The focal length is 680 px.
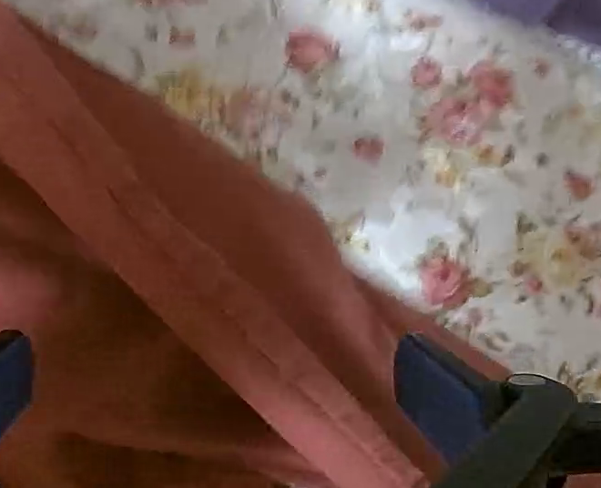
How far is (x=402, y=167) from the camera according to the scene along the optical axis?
0.854ft

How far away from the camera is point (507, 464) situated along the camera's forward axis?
0.080 metres

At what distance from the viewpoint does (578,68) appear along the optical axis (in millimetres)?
315

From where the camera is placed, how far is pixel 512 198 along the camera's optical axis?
0.882ft

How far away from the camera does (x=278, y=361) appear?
5.94 inches

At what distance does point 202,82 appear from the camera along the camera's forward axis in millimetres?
254

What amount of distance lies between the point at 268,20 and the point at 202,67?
0.131 feet

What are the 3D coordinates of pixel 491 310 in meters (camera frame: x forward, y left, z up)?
(0.243, -0.070, -0.025)

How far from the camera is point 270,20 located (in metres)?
0.276

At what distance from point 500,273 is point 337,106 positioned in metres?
0.091

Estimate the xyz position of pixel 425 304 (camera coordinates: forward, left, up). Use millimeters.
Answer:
(237, -44, -22)

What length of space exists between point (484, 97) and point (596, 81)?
0.249 feet

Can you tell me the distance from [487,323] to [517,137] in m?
0.090

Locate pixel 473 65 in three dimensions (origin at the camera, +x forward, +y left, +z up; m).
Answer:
(0.295, -0.080, 0.079)

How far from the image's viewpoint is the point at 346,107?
0.266 m

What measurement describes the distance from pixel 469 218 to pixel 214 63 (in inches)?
4.59

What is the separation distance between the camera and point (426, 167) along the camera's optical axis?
0.865 feet
